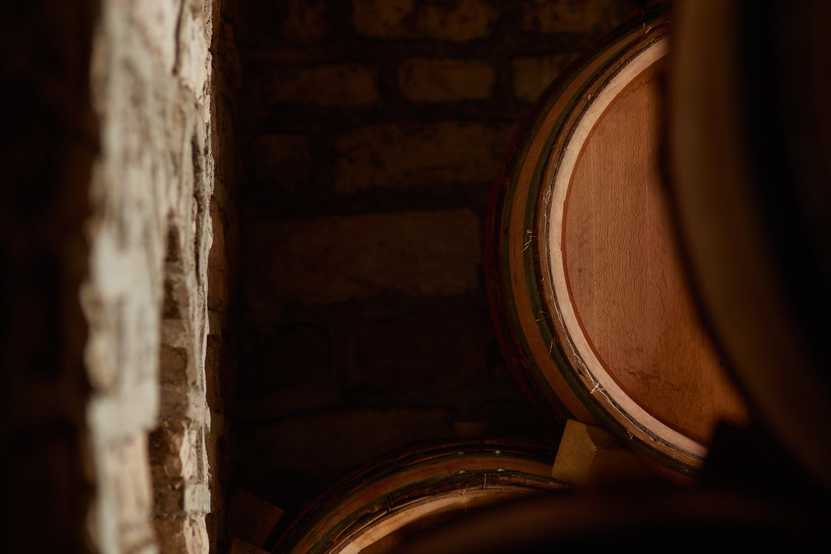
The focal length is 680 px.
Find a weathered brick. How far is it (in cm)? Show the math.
Position in the image: (366, 257)
Endpoints: (249, 269), (480, 247)
Size in the image = sqrt((480 - 249)^2 + (269 - 247)^2) = 232 px
Real size ≈ 38.0 cm
Distance = focal length * real size / size in the image = 680 * 38.0 / 232 = 111.4 cm
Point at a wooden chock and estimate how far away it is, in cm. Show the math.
Position in the image: (591, 456)
Endpoints: (557, 451), (638, 462)
Size in the image = sqrt((638 - 557)^2 + (462 - 451)^2) = 82 px
Real size ≈ 9.1 cm
Distance = focal length * real size / size in the image = 680 * 9.1 / 82 = 75.5 cm
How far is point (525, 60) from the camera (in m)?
1.142
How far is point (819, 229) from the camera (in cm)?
46.0
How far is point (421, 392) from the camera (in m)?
1.123
